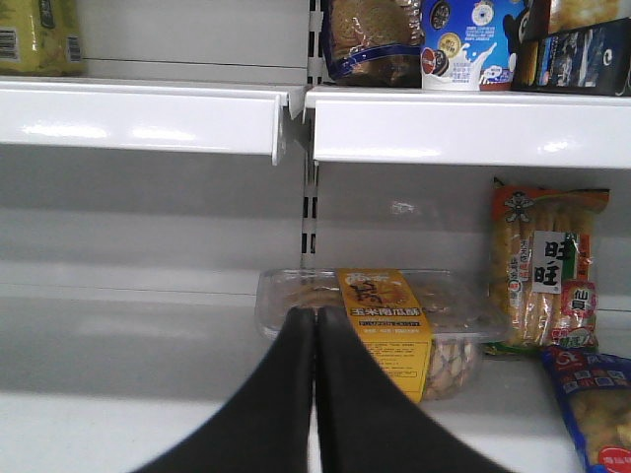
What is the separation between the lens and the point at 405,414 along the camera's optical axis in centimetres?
7.3

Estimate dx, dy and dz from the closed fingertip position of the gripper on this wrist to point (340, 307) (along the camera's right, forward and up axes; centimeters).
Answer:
(2.4, 35.3, -5.4)

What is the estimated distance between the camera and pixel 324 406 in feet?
0.29

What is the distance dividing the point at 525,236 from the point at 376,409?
1.761ft

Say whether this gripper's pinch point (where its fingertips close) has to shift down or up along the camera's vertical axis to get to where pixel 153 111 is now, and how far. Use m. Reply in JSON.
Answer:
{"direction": "up", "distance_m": 0.086}

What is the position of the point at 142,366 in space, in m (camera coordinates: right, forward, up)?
(-0.188, 0.531, -0.157)

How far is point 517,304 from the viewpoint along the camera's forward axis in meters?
0.56

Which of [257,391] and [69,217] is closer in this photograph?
[257,391]

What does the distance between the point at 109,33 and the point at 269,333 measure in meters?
0.40

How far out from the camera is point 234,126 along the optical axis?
0.810 ft

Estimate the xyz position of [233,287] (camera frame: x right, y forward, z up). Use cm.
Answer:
(-11.2, 66.5, -9.0)

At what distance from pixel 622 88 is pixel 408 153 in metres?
0.12

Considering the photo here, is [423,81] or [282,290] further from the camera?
[282,290]

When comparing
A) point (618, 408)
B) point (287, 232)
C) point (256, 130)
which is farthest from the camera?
point (287, 232)

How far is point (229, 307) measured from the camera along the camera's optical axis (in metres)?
0.66

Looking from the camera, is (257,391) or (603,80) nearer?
(257,391)

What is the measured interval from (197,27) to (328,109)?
0.41 m

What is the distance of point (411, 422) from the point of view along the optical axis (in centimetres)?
7.0

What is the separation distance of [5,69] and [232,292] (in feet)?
1.19

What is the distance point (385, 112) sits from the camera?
0.22 m

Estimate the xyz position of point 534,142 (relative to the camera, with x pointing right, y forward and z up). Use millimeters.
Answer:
(100, 222, 36)

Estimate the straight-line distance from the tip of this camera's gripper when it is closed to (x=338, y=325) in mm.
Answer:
19

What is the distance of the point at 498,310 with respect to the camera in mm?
486

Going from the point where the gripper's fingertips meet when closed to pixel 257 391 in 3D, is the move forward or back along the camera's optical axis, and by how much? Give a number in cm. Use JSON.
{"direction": "back", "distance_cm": 4.1}

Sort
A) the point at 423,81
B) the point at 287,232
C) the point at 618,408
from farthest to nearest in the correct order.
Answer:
the point at 287,232 → the point at 618,408 → the point at 423,81

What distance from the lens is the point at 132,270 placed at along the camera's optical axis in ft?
2.18

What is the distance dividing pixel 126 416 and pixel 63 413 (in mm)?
59
